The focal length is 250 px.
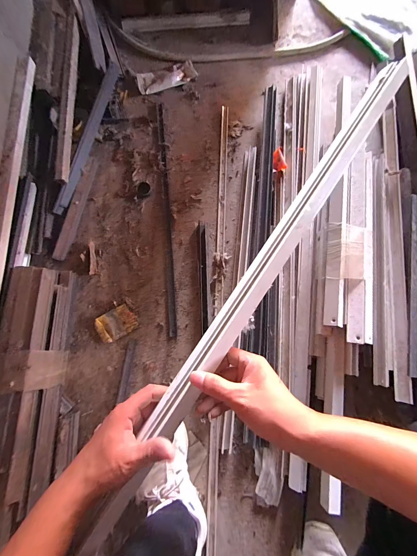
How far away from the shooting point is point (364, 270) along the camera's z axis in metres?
0.52

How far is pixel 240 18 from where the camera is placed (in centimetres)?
87.3

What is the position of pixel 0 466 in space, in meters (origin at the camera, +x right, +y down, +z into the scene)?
(-0.371, 0.335, 0.441)

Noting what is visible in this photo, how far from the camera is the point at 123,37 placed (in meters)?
0.81

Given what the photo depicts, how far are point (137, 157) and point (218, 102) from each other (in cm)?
32.9

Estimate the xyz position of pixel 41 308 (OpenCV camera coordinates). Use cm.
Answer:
(-34.3, 6.3, 50.9)

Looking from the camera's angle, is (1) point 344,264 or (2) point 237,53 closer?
(1) point 344,264

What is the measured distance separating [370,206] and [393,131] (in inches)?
9.28

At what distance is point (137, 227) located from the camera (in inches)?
26.21

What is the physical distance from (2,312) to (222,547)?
0.67 metres

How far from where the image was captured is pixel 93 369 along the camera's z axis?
57.8cm

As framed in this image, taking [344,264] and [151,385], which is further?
[344,264]

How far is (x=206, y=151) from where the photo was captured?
0.73 meters

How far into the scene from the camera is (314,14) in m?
0.92

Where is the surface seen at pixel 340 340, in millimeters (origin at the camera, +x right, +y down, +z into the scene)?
(271, 129, 512)

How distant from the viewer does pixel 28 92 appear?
1.975 feet

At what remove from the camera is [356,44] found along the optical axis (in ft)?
2.88

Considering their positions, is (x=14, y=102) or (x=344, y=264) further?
(x=14, y=102)

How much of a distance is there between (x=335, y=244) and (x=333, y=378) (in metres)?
0.28

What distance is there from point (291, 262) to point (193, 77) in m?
0.67

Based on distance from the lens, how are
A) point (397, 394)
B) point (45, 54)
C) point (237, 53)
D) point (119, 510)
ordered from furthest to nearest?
point (237, 53) > point (45, 54) > point (397, 394) > point (119, 510)

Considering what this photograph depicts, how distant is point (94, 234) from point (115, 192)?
13.2cm

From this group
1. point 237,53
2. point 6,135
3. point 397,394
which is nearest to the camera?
point 397,394
